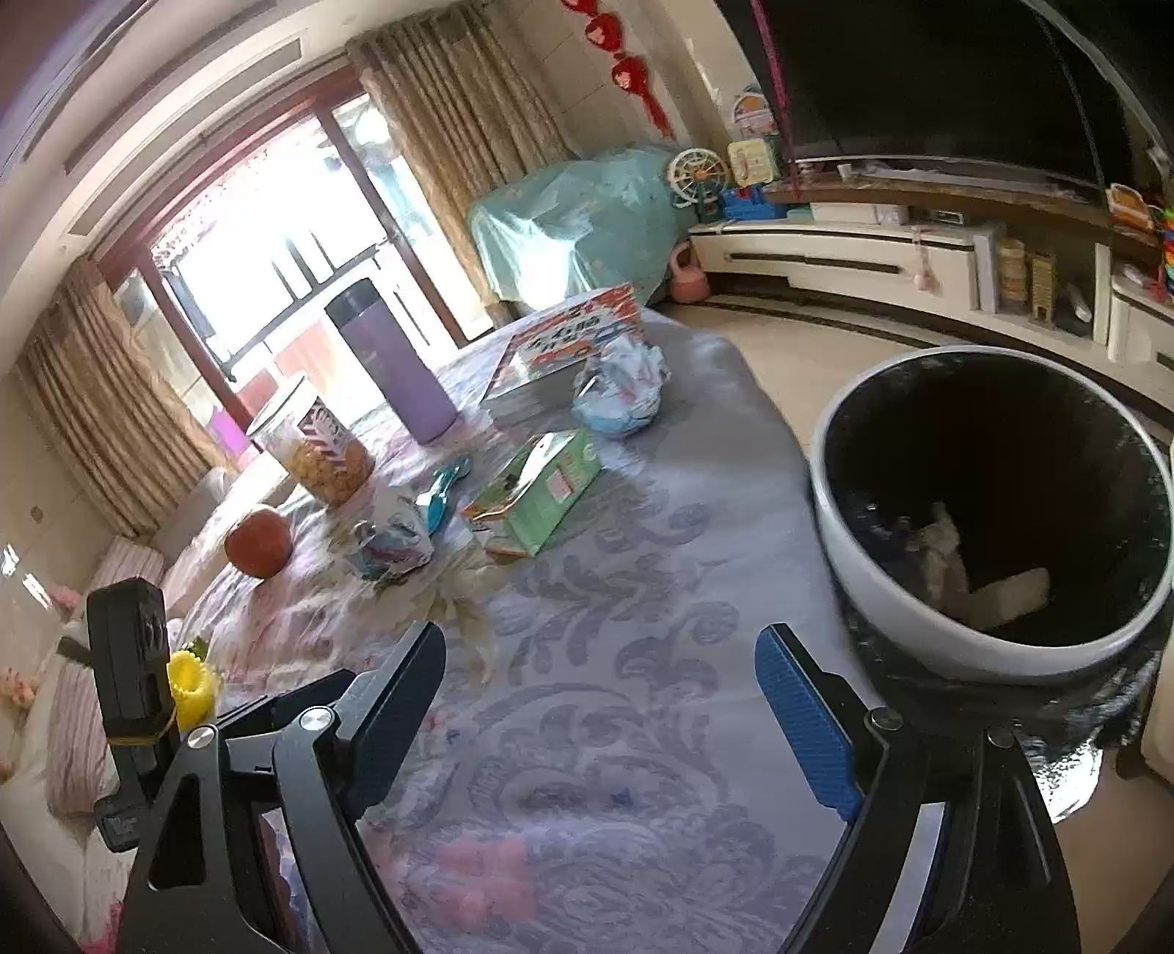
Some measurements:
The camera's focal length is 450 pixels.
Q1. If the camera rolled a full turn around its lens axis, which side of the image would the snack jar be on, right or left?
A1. Left.

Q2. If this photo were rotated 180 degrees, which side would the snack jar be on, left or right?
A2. Right.

